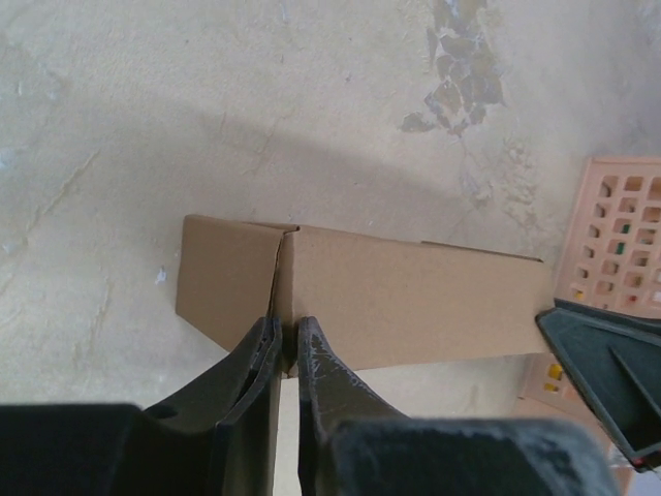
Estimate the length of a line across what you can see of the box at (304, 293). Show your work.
Actual span ≈ 18.7 cm
Endpoints: (178, 277), (537, 325)
Span in the image = √((537 - 178)² + (325 - 277)²) = 362 px
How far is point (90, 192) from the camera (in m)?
0.194
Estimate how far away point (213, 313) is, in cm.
18.8
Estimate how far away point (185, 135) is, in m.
0.214
